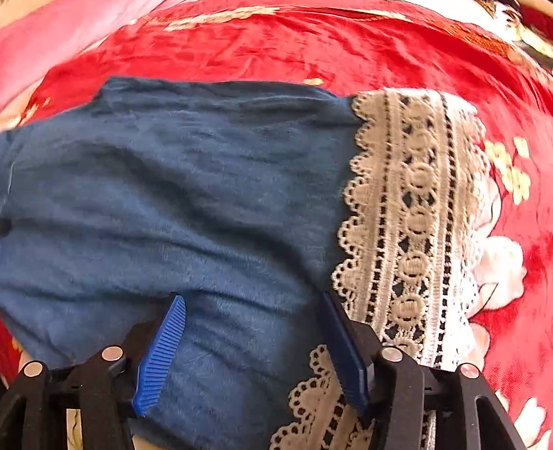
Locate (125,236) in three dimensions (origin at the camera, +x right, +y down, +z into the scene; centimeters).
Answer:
(-7.7, 0.6, 13.1)

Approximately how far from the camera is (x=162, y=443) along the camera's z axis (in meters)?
0.086

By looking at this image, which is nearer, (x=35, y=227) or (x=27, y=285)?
(x=27, y=285)

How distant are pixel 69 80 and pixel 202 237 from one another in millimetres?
414

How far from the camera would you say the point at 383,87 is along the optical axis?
0.210 m

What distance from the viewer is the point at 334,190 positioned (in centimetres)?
13.4

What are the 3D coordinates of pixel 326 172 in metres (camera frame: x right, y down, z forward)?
(0.025, -0.026, 0.140)

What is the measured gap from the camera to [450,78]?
21.3 centimetres

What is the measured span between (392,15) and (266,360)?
515mm

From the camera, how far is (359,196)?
4.98 inches

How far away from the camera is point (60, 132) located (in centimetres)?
18.1

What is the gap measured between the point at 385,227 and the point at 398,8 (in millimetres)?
515

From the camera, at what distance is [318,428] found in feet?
0.270

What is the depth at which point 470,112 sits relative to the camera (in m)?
0.118

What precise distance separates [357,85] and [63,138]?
0.247m

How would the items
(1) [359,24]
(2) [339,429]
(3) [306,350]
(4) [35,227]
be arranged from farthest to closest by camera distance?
1. (1) [359,24]
2. (4) [35,227]
3. (3) [306,350]
4. (2) [339,429]

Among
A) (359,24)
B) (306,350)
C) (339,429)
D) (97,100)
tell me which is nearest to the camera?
(339,429)

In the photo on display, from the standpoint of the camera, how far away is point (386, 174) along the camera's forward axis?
0.413 feet

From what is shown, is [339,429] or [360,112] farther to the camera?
[360,112]

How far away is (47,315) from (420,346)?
0.589 feet

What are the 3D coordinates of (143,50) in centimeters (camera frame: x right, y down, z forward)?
(-17.8, -24.4, 30.7)

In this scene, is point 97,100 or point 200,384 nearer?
point 200,384

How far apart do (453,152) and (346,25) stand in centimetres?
29.5
